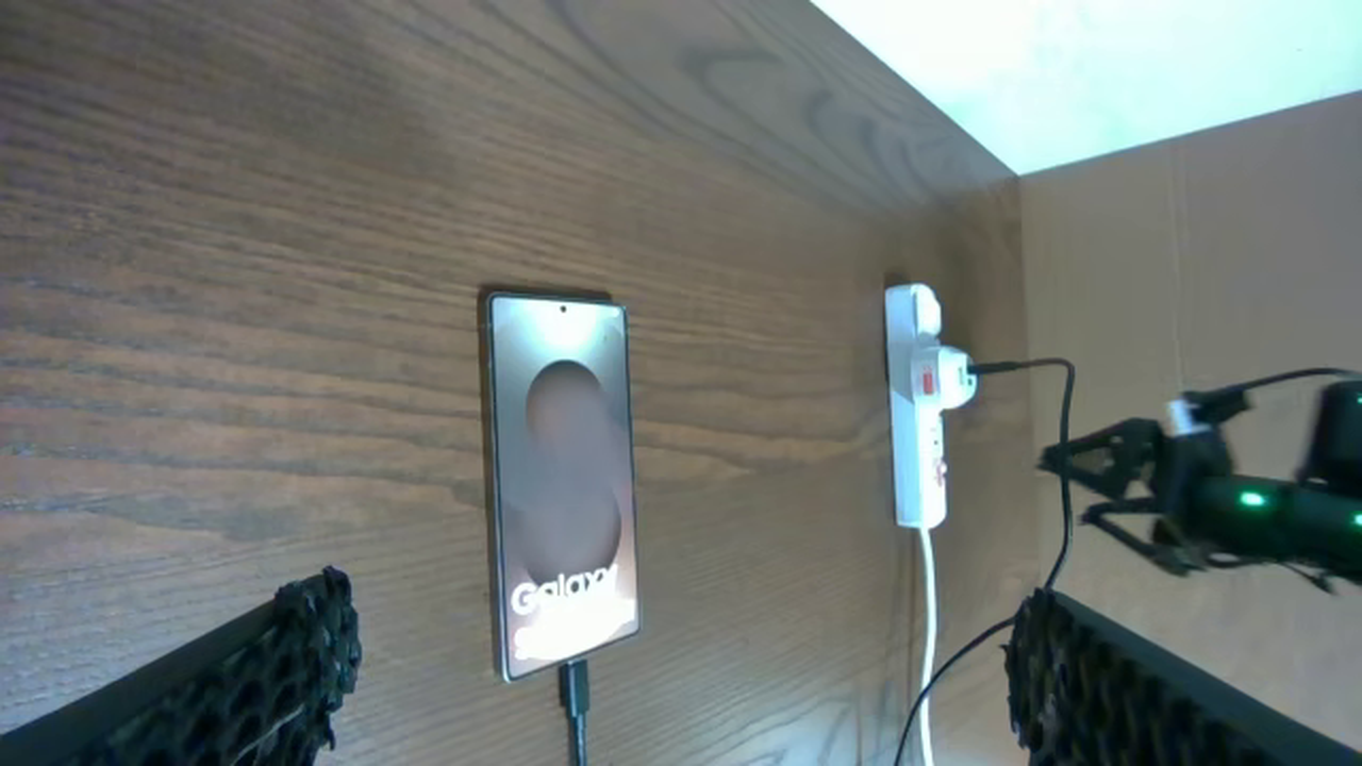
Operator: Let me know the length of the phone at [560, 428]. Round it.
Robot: About 16 cm.
